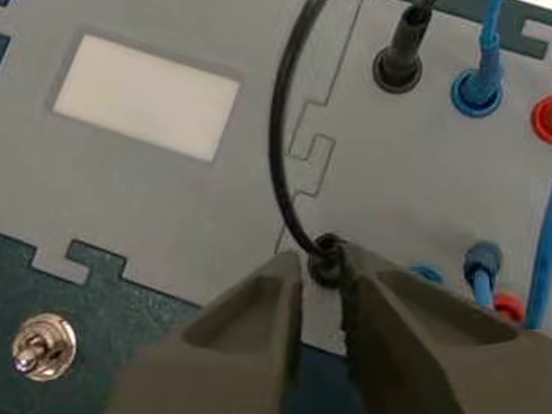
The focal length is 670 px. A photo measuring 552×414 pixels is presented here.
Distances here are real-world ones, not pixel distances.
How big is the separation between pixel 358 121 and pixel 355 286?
2.75 inches

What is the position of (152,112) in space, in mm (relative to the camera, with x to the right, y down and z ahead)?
(-35, -27, 187)

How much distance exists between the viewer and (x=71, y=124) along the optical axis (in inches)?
7.37

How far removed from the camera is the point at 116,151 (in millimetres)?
186

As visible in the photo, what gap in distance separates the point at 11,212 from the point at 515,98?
0.14m

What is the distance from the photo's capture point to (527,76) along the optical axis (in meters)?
0.18

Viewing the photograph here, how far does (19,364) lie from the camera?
0.18 meters

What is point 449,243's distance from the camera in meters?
0.18

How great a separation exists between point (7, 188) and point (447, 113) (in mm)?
124

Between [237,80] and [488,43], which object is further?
[237,80]

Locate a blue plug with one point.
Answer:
[483,268]

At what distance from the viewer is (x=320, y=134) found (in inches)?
7.19

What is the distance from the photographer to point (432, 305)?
4.18 inches

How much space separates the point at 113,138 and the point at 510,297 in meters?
0.11

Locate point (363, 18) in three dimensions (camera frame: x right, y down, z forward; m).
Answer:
(0.025, -0.054, 0.186)

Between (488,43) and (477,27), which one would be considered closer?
(488,43)

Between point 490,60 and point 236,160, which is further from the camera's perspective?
point 236,160

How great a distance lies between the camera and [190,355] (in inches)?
3.43

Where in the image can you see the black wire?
(278, 96)
